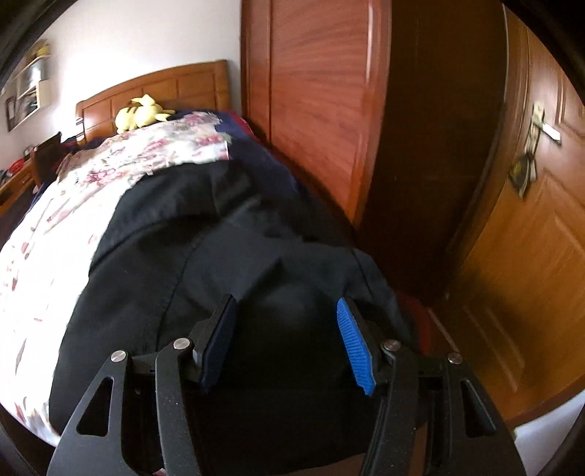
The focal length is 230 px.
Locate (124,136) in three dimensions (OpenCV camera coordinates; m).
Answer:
(-1.151, -0.784, 1.145)

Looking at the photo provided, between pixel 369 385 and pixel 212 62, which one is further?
pixel 212 62

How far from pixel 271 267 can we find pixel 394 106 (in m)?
0.354

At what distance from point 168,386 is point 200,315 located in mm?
82

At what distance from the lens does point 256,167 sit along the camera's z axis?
55.8 centimetres

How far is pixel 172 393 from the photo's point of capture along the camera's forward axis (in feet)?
0.157

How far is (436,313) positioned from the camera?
813mm

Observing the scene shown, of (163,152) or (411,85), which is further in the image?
(163,152)

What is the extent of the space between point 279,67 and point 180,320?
2.860ft

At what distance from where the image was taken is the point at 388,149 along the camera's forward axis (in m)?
0.358

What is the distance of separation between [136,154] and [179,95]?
31.39 inches

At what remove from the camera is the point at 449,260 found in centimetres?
72.0

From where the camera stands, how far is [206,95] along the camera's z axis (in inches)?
56.14

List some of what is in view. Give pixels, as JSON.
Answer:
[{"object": "black garment", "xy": [204, 263]}]

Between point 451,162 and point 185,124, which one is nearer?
point 451,162

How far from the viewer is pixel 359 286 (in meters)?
0.140

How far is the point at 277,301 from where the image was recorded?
134mm

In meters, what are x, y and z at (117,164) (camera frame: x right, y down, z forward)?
(-0.892, -0.432, 0.881)
